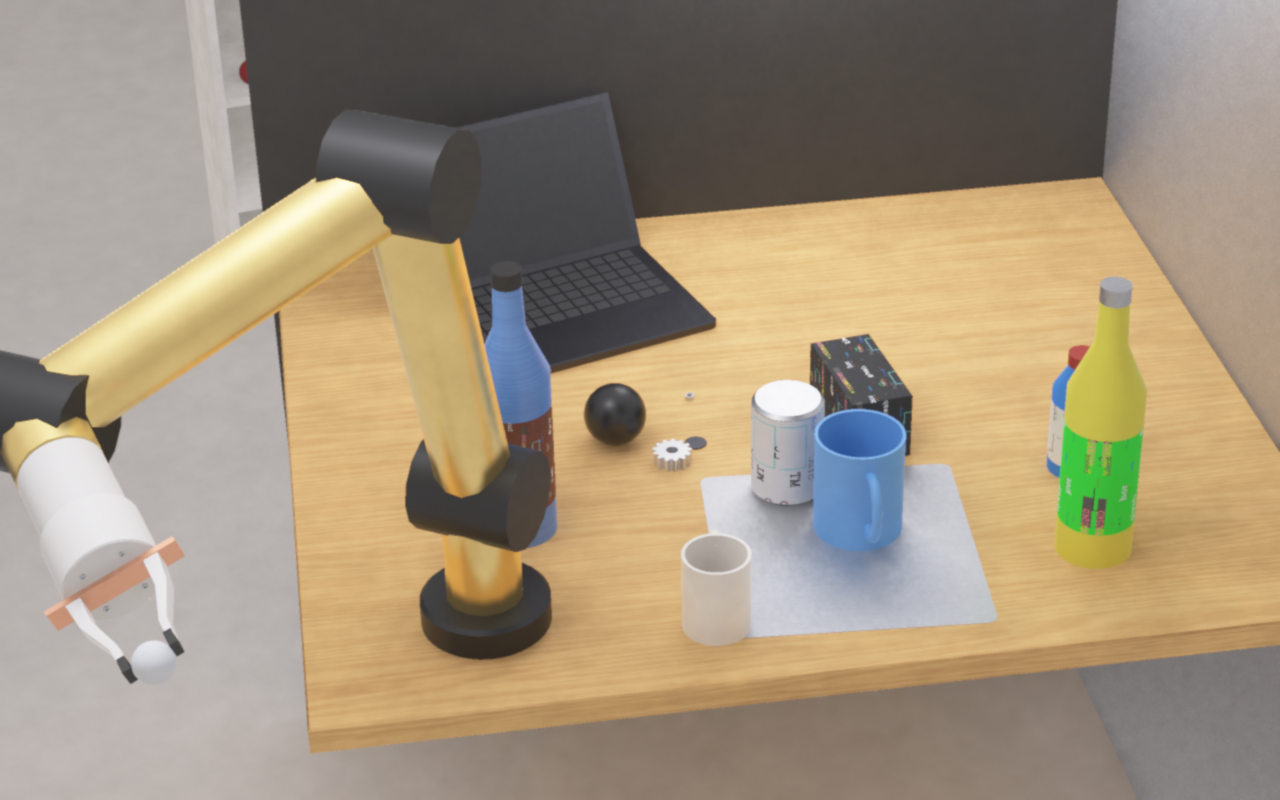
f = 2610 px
Prompt: Depth reading at the gear at 672,455? A rough figure will do.
Response: About 2.7 m

Prompt: is the mug at 858,479 more distant from the lens than the point at 165,72
Return a boolean.
Response: False

Prompt: what is distance of the point at 1199,754 to the camera
A rough figure will do.
Response: About 3.1 m

Prompt: Distance from the point at 482,596 to the mug at 858,479? A rough figure will do.
Response: About 0.4 m

